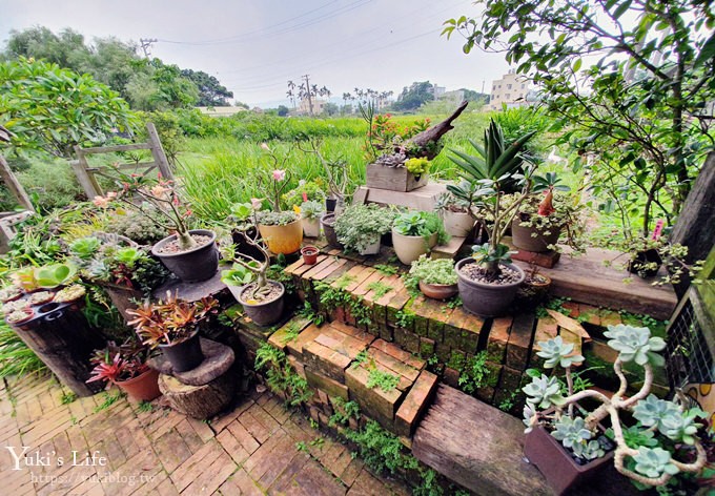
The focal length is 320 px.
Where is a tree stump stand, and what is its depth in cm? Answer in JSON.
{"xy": [199, 381], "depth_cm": 120.7}
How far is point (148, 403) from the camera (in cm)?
138.3
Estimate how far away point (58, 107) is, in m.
1.786
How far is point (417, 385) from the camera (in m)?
0.982
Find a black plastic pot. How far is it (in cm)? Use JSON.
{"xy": [190, 259], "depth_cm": 134.2}
